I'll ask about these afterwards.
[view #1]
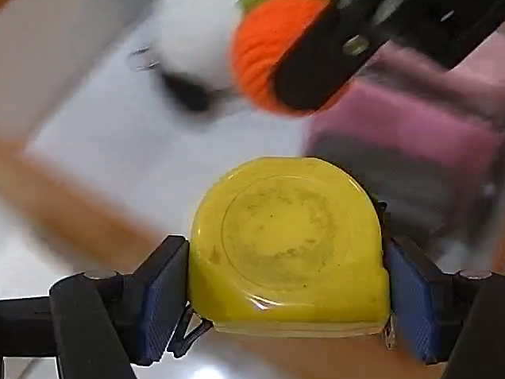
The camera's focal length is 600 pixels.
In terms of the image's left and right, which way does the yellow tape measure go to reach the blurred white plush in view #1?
left

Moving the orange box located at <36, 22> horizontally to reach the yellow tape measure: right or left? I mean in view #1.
right

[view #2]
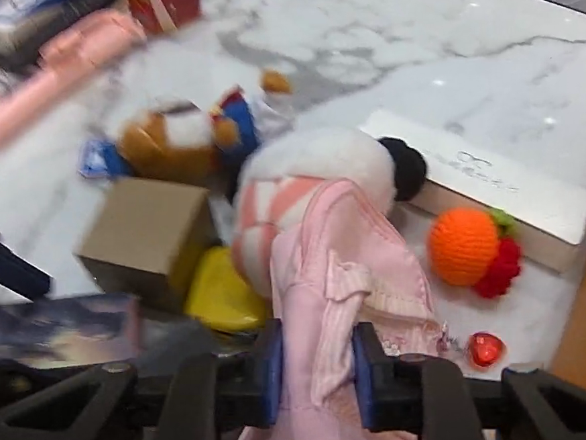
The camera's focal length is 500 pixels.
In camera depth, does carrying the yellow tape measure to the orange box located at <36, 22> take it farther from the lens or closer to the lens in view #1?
farther

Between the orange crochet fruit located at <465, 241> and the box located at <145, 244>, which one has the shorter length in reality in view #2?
the orange crochet fruit

